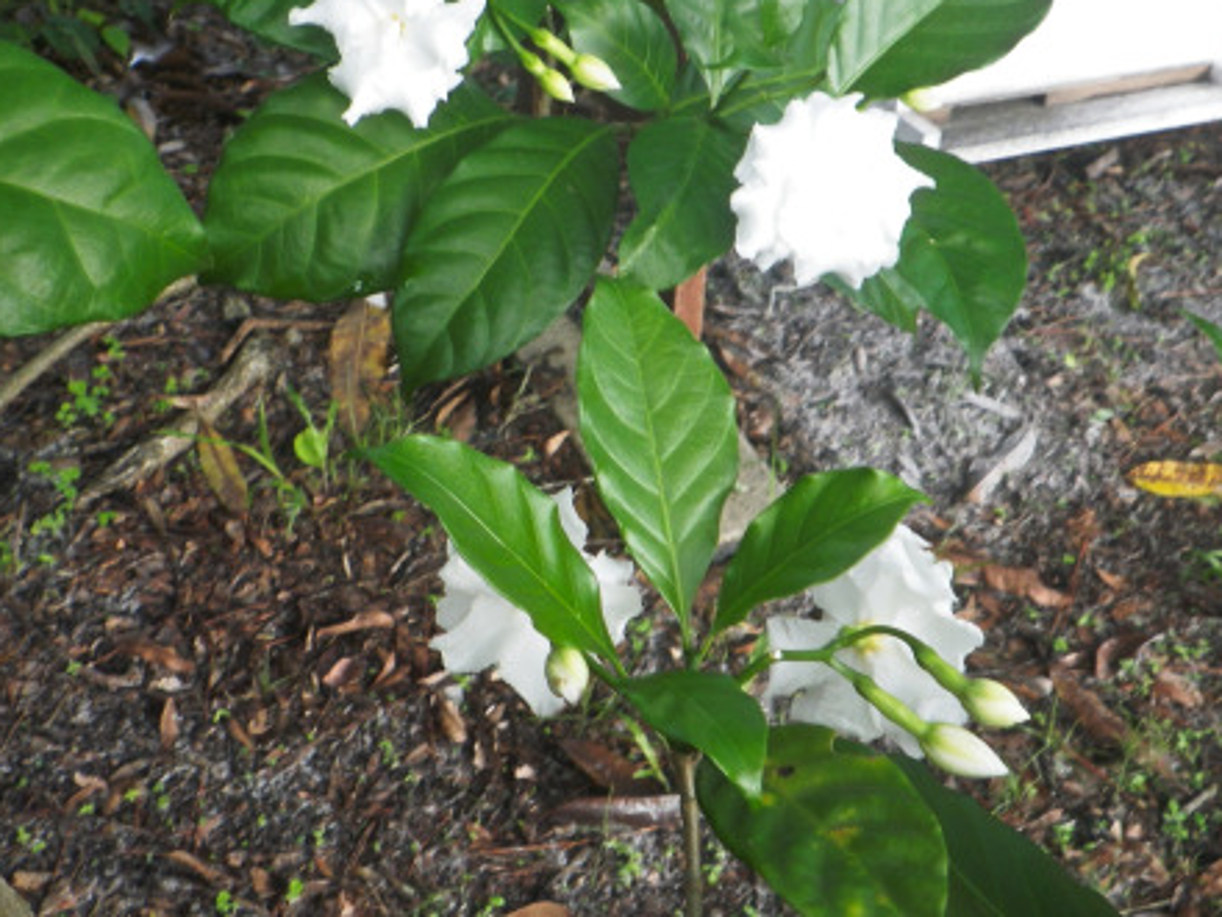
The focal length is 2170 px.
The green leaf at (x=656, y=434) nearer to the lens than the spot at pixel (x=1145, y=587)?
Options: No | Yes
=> Yes
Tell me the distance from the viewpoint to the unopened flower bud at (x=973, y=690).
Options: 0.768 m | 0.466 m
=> 0.768 m
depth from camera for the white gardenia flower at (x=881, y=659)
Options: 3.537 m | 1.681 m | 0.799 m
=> 0.799 m
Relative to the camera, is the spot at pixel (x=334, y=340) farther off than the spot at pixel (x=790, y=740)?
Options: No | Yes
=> Yes
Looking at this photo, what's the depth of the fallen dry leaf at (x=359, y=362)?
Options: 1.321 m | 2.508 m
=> 1.321 m
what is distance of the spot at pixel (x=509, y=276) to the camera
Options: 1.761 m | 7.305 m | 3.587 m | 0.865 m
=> 0.865 m
